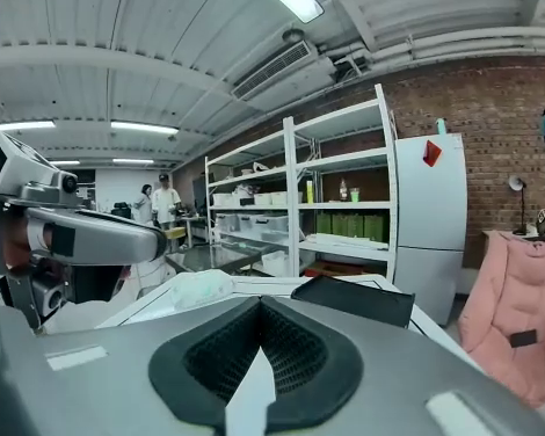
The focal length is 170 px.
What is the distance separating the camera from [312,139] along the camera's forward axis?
2.231m

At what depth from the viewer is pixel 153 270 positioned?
2.704 meters

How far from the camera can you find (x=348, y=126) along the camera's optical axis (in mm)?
1748

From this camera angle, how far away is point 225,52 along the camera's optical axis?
5.168 ft

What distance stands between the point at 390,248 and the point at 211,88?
280.6 cm

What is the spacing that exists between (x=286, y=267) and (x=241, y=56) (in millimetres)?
2703

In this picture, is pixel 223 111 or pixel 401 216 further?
pixel 223 111

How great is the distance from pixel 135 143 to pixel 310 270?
528.3cm

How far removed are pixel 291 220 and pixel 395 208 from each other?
3.387ft

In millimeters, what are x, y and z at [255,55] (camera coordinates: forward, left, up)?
(1675, 178, 2023)

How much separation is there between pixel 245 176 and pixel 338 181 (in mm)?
1262

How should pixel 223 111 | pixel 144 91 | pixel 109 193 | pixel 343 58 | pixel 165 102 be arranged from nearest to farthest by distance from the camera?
pixel 343 58 → pixel 144 91 → pixel 165 102 → pixel 223 111 → pixel 109 193

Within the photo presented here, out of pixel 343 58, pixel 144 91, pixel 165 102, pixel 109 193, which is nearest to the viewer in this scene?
pixel 343 58

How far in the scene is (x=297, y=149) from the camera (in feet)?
8.245

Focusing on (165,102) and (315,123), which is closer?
(315,123)

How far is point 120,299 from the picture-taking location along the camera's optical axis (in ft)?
5.270

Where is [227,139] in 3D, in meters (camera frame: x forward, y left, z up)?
(3.711, 1.014, 1.797)

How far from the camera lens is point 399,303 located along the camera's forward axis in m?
0.313

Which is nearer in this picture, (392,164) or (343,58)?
(392,164)

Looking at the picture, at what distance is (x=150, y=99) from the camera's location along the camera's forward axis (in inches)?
85.43

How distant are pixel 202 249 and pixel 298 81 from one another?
89.50 inches

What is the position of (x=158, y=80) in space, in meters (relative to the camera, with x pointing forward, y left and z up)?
(1.803, 1.622, 1.976)

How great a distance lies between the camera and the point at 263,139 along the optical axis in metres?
2.113
